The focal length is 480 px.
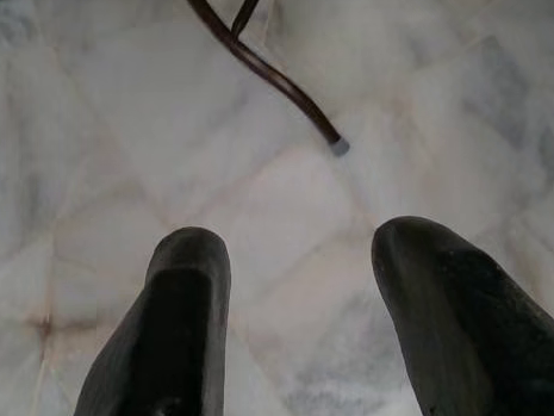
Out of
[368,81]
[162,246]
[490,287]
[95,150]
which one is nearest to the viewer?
[490,287]

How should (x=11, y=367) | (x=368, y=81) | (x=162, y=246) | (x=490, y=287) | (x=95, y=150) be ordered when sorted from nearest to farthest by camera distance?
1. (x=490, y=287)
2. (x=162, y=246)
3. (x=11, y=367)
4. (x=95, y=150)
5. (x=368, y=81)

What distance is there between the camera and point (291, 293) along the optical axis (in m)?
0.696

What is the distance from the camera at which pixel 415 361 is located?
8.0cm

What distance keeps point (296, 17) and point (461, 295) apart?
0.855m

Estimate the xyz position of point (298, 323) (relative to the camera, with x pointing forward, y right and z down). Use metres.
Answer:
(0.685, 0.030, 0.165)

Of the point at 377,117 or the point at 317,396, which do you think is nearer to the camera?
the point at 317,396

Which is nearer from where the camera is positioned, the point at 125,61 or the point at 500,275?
the point at 500,275

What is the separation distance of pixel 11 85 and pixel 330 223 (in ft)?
1.856

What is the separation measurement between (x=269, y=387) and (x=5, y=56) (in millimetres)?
685

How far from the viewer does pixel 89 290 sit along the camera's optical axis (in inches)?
26.63

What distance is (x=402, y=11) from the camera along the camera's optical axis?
2.865ft

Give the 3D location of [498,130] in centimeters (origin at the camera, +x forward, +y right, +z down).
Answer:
(83.4, 37.0, -12.9)

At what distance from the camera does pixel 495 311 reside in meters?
0.065

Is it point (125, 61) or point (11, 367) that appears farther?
point (125, 61)

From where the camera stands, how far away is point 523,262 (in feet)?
2.481

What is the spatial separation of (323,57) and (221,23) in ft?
0.769

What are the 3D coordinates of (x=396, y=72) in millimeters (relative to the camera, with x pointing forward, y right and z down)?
(838, 201, -229)

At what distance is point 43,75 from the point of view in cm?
78.6

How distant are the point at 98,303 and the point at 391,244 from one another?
2.137 ft

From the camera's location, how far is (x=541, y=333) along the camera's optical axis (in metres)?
0.062

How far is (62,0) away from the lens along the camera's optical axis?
32.90 inches

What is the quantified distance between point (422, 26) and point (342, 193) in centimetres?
35.2
